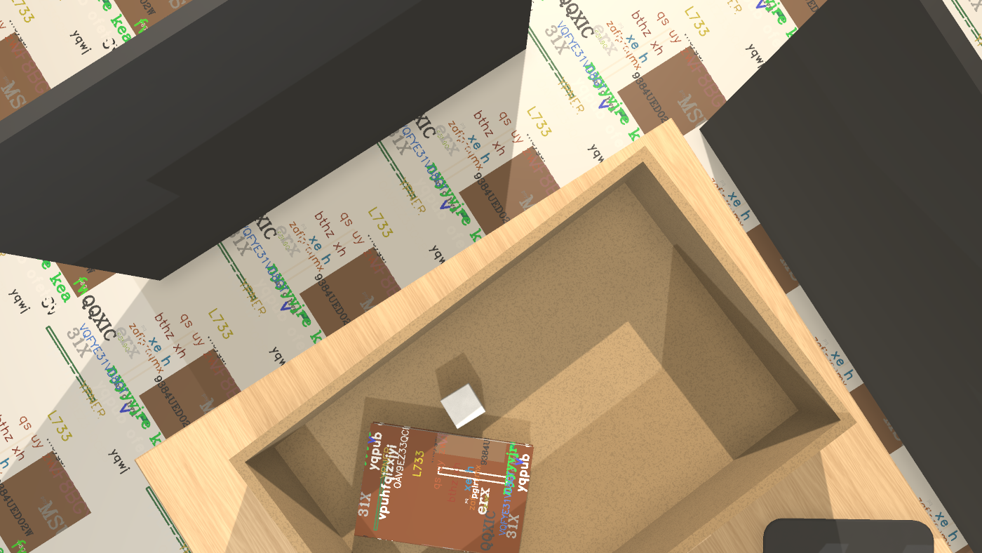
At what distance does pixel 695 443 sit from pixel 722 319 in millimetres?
166

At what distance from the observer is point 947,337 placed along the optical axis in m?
2.031

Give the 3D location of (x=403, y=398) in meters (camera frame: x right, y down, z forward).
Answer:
(-0.114, 0.159, 1.794)

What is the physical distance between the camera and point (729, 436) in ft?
5.879

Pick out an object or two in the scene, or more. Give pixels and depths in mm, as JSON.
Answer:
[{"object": "book", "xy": [443, 490], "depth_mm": 1754}]

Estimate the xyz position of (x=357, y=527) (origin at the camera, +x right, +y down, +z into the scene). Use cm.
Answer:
(-17.0, 31.9, 175.1)

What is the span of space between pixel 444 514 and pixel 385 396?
0.171m

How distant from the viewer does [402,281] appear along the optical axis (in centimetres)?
270.7

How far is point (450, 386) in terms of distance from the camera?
179.5 centimetres

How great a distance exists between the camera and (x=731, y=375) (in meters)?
1.796

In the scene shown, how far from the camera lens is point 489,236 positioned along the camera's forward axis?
180.7cm

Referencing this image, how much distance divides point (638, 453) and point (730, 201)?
103.6 centimetres

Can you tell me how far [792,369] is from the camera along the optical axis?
1.635 metres

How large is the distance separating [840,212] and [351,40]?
0.822 m

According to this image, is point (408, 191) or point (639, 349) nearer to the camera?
point (639, 349)

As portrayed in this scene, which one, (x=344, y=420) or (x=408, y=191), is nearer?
(x=344, y=420)

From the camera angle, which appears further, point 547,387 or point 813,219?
point 813,219

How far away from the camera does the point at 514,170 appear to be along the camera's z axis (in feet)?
8.914
